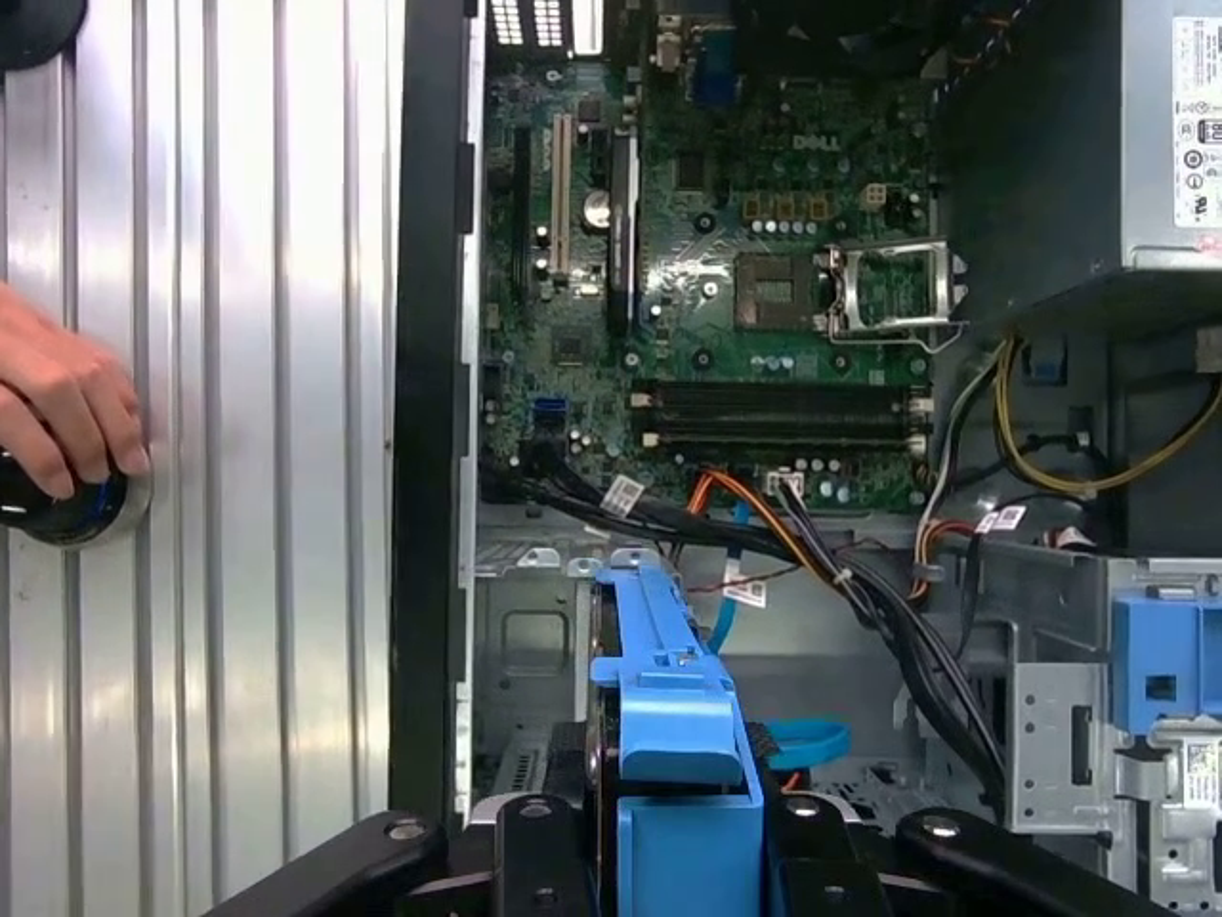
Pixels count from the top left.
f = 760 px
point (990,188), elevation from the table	60 mm
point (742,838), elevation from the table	316 mm
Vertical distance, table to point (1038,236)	101 mm
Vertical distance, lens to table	424 mm
